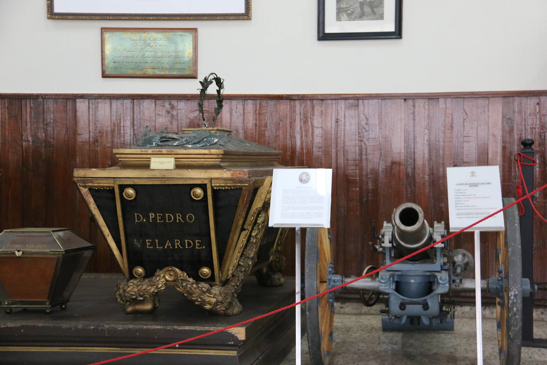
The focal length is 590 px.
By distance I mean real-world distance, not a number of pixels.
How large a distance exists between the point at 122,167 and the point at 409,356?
218 centimetres

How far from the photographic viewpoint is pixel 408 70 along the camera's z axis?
4.77m

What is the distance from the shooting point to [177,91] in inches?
195

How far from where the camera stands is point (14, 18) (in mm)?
5039

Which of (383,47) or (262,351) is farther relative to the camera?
(383,47)

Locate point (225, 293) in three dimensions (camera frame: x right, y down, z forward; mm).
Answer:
(-277, 642, 3379)

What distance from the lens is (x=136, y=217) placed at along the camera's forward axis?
338cm

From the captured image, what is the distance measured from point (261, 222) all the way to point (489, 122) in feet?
7.34

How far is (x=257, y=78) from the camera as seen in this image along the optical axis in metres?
4.93

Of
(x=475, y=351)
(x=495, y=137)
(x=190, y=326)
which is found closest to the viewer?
(x=190, y=326)

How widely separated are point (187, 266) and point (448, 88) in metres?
2.64

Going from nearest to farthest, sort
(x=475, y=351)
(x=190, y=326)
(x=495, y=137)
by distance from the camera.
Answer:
(x=190, y=326) → (x=475, y=351) → (x=495, y=137)

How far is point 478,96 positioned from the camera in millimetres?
4656

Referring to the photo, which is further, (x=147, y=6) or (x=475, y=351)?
(x=147, y=6)

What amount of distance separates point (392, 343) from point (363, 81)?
2084 millimetres

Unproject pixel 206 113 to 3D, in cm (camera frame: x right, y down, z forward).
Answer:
(-57, -59, 499)

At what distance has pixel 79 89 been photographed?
5.00m

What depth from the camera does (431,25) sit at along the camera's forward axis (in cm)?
475

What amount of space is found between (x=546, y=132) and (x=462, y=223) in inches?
76.6

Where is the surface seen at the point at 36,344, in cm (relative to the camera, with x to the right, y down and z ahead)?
(-135, 92, 334)

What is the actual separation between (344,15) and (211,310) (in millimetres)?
2702

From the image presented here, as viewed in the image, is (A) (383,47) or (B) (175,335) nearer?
(B) (175,335)

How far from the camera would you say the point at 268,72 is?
4.92 metres
